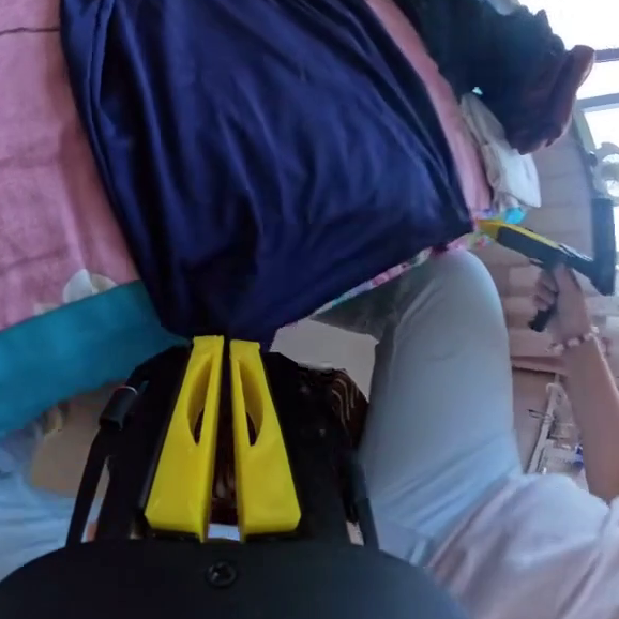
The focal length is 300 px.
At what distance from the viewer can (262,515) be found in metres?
0.056

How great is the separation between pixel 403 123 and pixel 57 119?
1.059ft

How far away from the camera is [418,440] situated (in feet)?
0.943

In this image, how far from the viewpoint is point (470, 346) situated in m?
0.345

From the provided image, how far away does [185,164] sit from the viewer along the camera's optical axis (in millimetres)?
152

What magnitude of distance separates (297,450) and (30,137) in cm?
18.5

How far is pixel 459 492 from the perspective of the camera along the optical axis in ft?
0.828

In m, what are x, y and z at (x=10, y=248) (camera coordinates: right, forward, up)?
(-0.145, 0.098, 0.035)

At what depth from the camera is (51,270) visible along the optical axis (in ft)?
0.386

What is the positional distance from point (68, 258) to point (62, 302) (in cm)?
2.5

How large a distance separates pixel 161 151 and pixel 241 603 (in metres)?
0.189

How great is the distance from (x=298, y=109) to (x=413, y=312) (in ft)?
0.921

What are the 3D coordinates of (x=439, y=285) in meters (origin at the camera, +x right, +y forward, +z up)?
(0.183, 0.410, 0.035)

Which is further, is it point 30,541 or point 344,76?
point 344,76

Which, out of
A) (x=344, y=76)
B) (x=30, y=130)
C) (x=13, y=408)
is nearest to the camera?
(x=30, y=130)

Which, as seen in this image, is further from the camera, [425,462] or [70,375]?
[425,462]

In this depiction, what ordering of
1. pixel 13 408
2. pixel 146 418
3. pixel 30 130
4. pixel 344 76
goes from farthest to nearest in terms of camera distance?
pixel 344 76, pixel 13 408, pixel 30 130, pixel 146 418

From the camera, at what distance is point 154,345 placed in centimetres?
18.5

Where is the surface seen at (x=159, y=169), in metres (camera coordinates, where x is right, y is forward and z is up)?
(-0.077, 0.141, 0.079)

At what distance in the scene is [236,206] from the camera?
0.175 meters

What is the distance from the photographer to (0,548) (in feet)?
0.262

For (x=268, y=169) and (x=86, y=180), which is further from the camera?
(x=268, y=169)

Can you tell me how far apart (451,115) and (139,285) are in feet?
1.960
